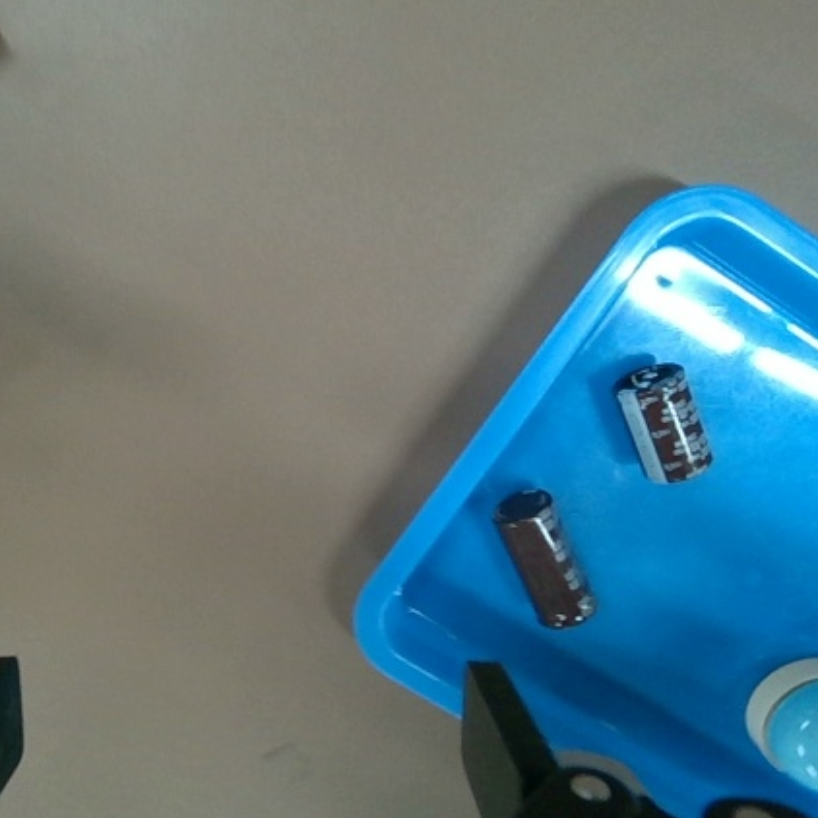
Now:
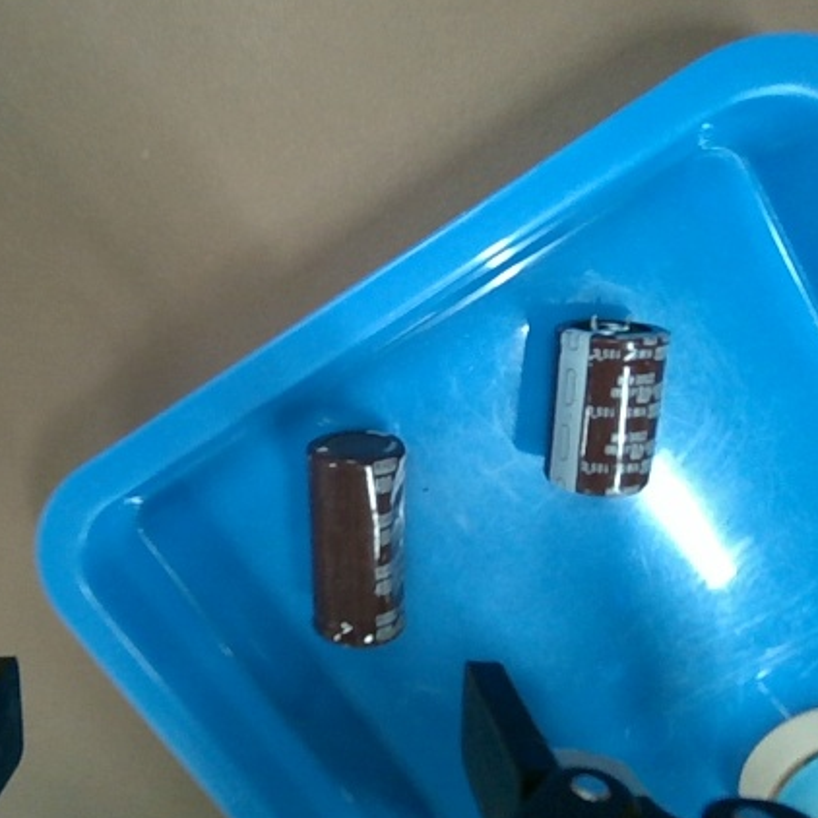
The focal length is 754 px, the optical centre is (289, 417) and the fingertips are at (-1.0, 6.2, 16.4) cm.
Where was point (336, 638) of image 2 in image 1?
[557, 625]
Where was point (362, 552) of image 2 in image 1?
[552, 569]
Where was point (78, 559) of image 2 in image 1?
[384, 637]
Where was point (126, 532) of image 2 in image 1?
[401, 610]
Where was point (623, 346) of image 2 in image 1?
[657, 392]
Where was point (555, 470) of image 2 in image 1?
[649, 472]
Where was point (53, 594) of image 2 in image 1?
[377, 664]
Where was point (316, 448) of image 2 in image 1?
[498, 516]
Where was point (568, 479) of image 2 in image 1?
[660, 477]
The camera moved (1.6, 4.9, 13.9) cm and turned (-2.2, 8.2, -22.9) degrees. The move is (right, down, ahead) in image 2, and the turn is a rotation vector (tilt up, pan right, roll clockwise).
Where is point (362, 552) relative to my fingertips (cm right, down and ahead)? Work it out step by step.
In image 1: (552, 569)
Lens distortion: too large to triangulate
Estimated depth: about 22.0 cm
Right of the camera = (x - centre x) * depth / focal length = (362 - 289) * 22.0 / 754 = 2.1 cm
Down from the camera = (y - centre y) * depth / focal length = (552 - 417) * 22.0 / 754 = 3.9 cm
Offset = (right, down, depth) - fingertips = (2.1, 3.9, 22.0) - (-1.0, 6.2, 16.4) = (3.1, -2.3, 5.6) cm
Would closing now pinch that exact spot? no
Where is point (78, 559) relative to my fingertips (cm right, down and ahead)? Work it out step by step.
In image 1: (384, 637)
Lens distortion: small
Without the rotation = (384, 637) rotated by (2.2, -8.2, 22.9) degrees = (192, 605)
Shift in x = 192 - 78 = 114 px
Pixels from centre = 192 - 289 = -97 px
Depth = (focal length * move right - pixels from centre * move ahead) / shift = (754 * 1.6 - (-97) * 13.9) / 114 = (1206.4 - (-1348.3)) / 114 = 2554.7 / 114 = 22.4 cm
Right of the camera = (x - centre x) * depth / focal length = (78 - 289) * 22.4 / 754 = -6.3 cm
Down from the camera = (y - centre y) * depth / focal length = (559 - 417) * 22.4 / 754 = 4.2 cm
Offset = (right, down, depth) - fingertips = (-6.3, 4.2, 22.4) - (-1.0, 6.2, 16.4) = (-5.3, -2.0, 6.0) cm
Would closing now pinch that exact spot? no
